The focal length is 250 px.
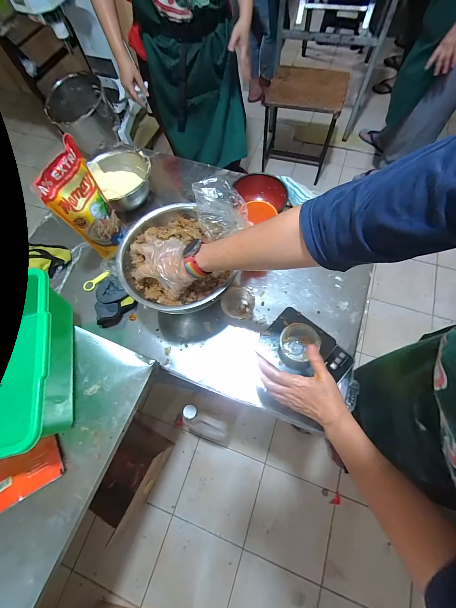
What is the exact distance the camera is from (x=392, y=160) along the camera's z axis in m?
1.435

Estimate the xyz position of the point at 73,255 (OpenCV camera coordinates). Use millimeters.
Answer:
(-420, -132, 682)

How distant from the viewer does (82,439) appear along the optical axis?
46.8cm

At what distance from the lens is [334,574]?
0.959 meters

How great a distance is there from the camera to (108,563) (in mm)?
993

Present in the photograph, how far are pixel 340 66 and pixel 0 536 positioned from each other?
3.086m

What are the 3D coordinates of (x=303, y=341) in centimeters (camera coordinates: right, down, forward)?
(15.6, 7.7, 52.0)

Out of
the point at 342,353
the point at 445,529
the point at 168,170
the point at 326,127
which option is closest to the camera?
the point at 445,529

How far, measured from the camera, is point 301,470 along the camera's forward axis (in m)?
1.078

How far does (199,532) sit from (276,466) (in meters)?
0.398

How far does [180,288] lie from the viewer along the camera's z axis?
458 millimetres

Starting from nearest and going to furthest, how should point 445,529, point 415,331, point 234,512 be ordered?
point 445,529 < point 234,512 < point 415,331

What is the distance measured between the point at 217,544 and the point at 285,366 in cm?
98.2

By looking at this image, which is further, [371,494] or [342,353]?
[342,353]

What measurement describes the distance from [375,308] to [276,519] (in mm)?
1055

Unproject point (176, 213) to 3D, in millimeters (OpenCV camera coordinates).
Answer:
(-113, -198, 547)

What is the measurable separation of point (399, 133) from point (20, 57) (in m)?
2.136

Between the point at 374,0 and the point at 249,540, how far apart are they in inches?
94.90

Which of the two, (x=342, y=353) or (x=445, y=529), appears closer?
(x=445, y=529)

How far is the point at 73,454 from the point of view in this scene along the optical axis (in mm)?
460

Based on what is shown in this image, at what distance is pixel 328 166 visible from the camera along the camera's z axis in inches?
66.28

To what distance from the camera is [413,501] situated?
11.13 inches

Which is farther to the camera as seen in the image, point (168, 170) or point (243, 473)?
point (243, 473)
